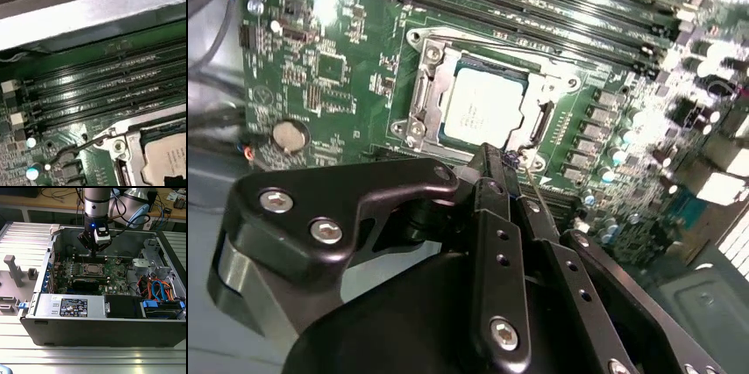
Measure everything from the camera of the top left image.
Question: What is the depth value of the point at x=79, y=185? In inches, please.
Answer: The depth is 9.1 inches.

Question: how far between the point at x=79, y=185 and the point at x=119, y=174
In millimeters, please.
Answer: Best guess: 26 millimeters.

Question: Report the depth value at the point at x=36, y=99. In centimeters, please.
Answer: 23.4 centimeters or so.

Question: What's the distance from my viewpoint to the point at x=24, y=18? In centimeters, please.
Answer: Roughly 8.0 centimeters from the viewpoint.

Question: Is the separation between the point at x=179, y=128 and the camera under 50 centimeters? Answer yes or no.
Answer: Yes

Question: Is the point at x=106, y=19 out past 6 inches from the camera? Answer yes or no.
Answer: No

